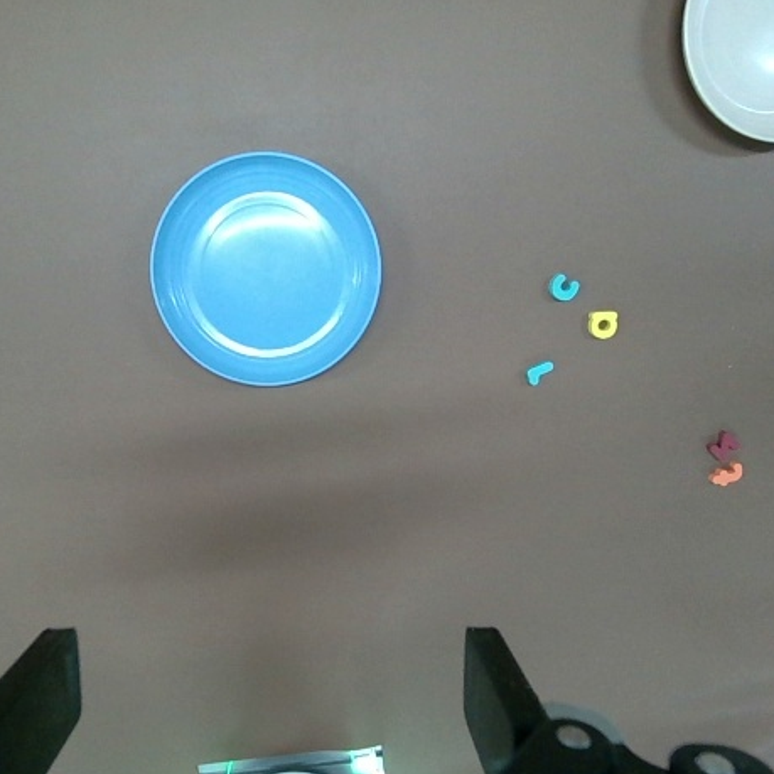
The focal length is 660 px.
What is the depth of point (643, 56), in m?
0.562
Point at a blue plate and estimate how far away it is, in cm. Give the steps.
Location: (267, 257)
Edge pixels: (266, 154), (266, 385)
Apparent span = 385 - 154 = 231 px
Physical span ≈ 19.7 cm
Depth = focal length · physical span / apparent span = 660 · 19.7 / 231 = 56.3 cm
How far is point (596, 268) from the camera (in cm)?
59.8
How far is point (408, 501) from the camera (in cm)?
63.4
